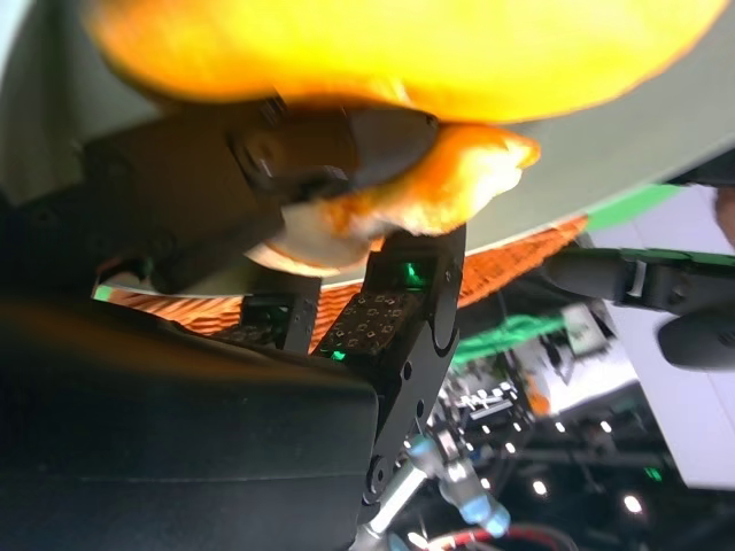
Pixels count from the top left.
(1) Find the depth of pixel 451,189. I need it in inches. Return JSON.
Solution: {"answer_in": 3.8}
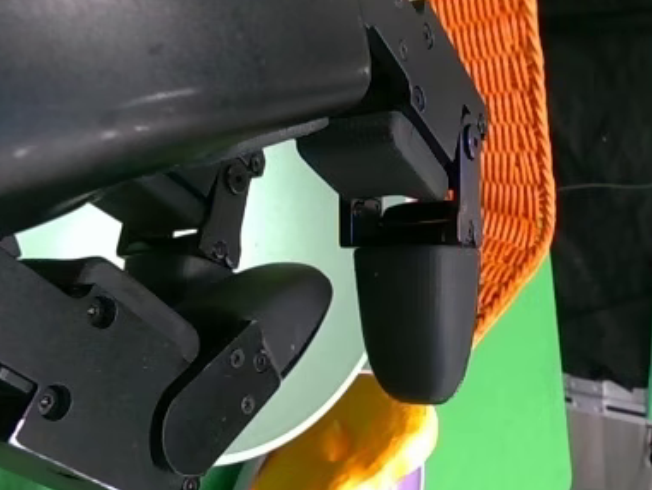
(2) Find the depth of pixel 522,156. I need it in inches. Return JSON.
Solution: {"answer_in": 18.4}
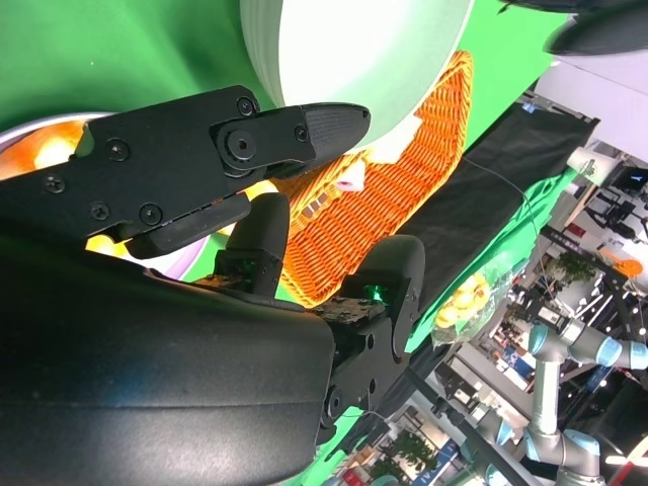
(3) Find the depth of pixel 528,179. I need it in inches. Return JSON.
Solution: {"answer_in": 39.1}
